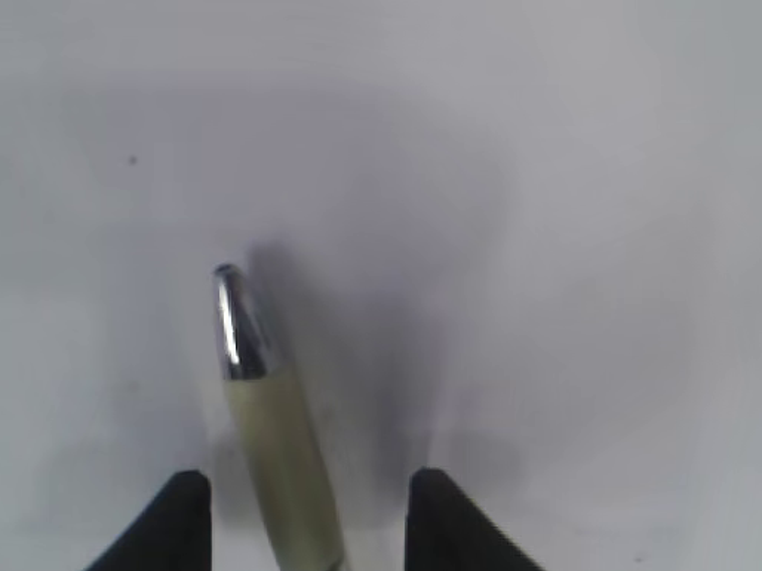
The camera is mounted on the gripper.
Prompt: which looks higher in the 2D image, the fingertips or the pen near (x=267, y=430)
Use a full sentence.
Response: The pen near (x=267, y=430) is higher in the 2D image.

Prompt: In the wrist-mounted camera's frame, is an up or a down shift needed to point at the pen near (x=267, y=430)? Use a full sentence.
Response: To be aimed dead at the pen near (x=267, y=430), I should move in my camera view up.

